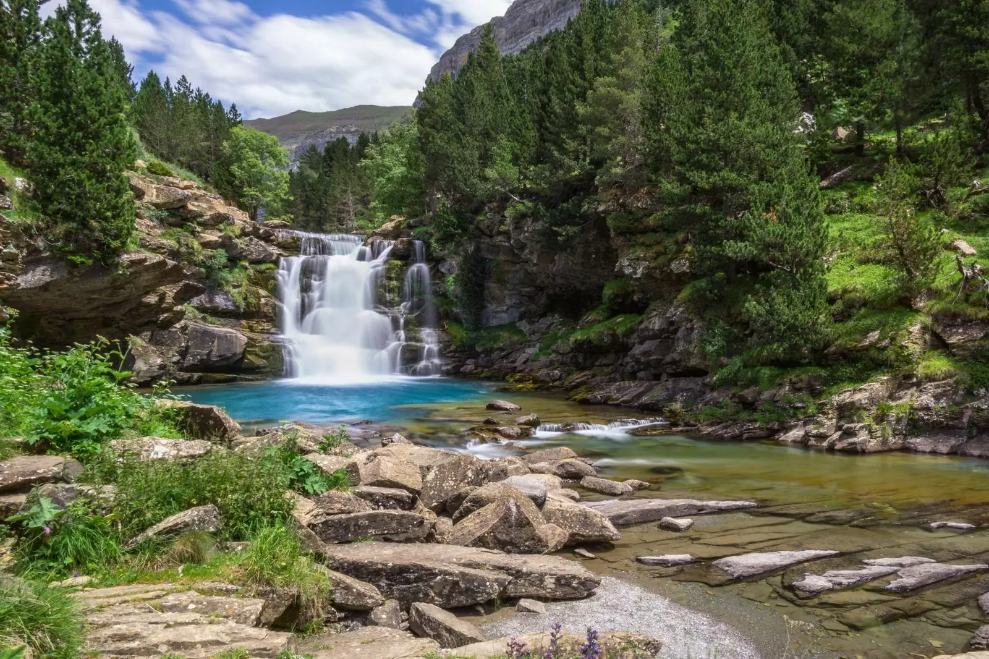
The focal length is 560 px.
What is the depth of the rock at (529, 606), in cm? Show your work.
Edge pixels: (515, 605), (545, 608)
Actual size ≈ 37.0 cm
Apparent size = √((545 − 515)² + (608 − 605)²) = 30 px
Distance from the camera = focal length × actual size / apparent size = 560 × 37.0 / 30 = 690.7 cm
